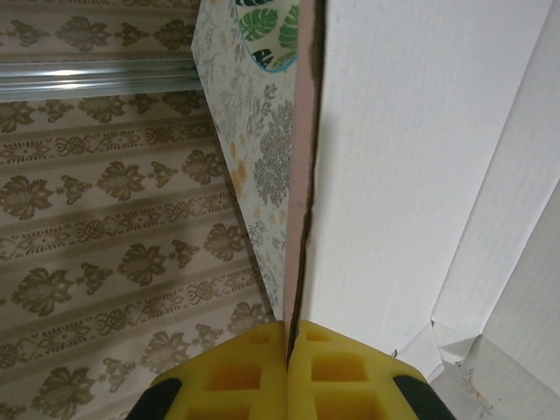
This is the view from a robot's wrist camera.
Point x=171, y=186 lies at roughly 0.59 m from the camera.
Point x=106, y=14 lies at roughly 0.48 m from the camera.
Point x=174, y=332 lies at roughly 0.53 m from the camera.
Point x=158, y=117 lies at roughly 0.61 m from the camera.
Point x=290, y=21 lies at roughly 0.27 m from the camera.
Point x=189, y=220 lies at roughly 0.58 m from the camera.
